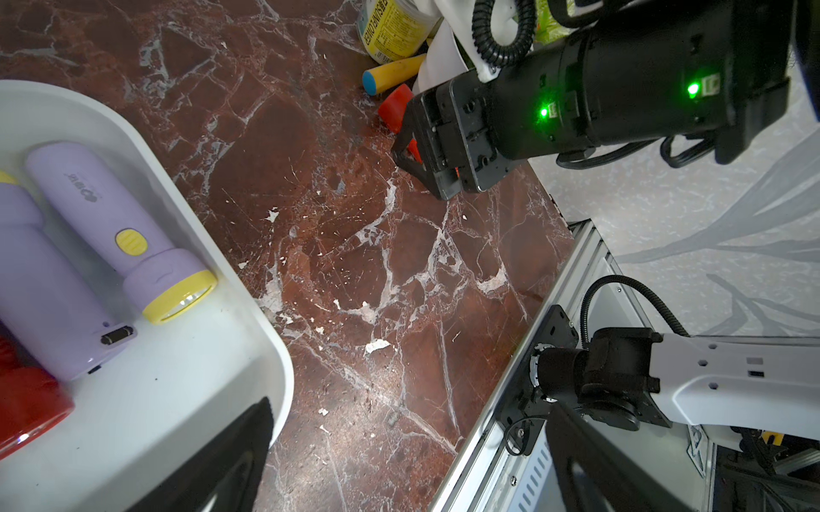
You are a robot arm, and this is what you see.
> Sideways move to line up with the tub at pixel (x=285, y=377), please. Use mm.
83 mm to the left
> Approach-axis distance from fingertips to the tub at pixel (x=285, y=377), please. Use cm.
7.6 cm
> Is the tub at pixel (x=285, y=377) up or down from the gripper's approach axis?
down
